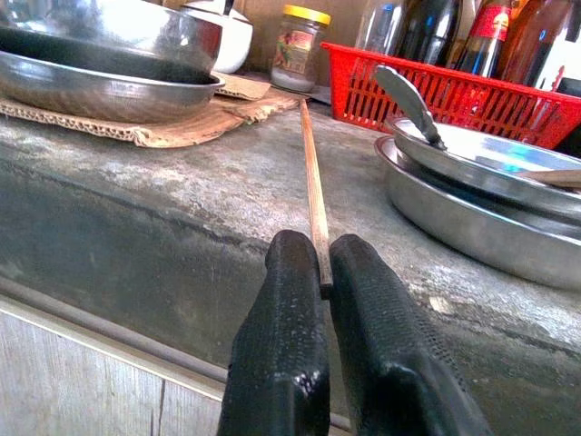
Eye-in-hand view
more distant of point (x=491, y=40) / point (x=516, y=193)	Point (x=491, y=40)
camera-to-point (x=383, y=242) distance	17.0 centimeters
camera proximity point (x=58, y=354) vs point (x=212, y=138)	Point (x=58, y=354)
distance from camera to point (x=166, y=44)	22.3 centimeters
measured distance point (x=383, y=242) to point (x=491, y=40)	36.6 centimeters
point (x=112, y=88) distance from viewpoint	20.0 centimeters
